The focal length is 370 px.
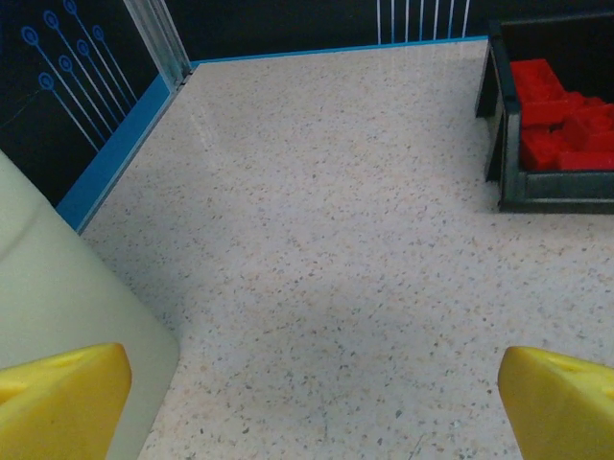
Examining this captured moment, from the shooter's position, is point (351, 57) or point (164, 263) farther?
point (351, 57)

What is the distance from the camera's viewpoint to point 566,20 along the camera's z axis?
12.26 inches

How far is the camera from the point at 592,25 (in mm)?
311

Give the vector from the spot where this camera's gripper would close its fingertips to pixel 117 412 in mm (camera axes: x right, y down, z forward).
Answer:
(-47, 10, -3)

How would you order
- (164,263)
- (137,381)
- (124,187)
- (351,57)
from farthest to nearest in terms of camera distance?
1. (351,57)
2. (124,187)
3. (164,263)
4. (137,381)

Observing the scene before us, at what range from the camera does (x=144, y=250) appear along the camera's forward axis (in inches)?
13.19

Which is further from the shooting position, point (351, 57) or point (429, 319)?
point (351, 57)

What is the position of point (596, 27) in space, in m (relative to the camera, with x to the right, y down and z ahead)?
(0.242, -0.169, 0.310)

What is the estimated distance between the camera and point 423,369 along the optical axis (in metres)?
0.229

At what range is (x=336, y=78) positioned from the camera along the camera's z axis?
1.526ft

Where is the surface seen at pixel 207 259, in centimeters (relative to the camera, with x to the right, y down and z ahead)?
(-8.4, 2.5, 31.6)

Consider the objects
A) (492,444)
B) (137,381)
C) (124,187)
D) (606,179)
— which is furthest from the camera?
(124,187)

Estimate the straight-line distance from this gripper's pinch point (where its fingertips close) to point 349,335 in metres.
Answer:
0.165

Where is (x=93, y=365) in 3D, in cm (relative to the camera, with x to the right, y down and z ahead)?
(-4.6, 3.0, 8.0)

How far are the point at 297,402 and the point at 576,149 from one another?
0.897 ft

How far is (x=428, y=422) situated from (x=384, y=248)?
4.90 inches

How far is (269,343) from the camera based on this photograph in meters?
0.258

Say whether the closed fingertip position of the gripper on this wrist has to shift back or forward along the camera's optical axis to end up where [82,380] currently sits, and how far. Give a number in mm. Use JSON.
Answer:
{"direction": "back", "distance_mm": 17}

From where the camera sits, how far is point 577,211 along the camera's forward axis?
0.253 m

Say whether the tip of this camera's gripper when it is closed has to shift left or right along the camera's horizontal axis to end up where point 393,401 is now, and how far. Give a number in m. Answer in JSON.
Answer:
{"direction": "right", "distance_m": 0.050}

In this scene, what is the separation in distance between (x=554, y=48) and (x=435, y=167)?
148 mm

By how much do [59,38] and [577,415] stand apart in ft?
1.765

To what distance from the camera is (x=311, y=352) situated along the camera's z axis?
248mm

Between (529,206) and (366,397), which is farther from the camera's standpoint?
(529,206)

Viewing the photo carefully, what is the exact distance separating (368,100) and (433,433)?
338mm

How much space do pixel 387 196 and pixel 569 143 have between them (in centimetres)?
14.5

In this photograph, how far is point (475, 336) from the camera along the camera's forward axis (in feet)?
0.774
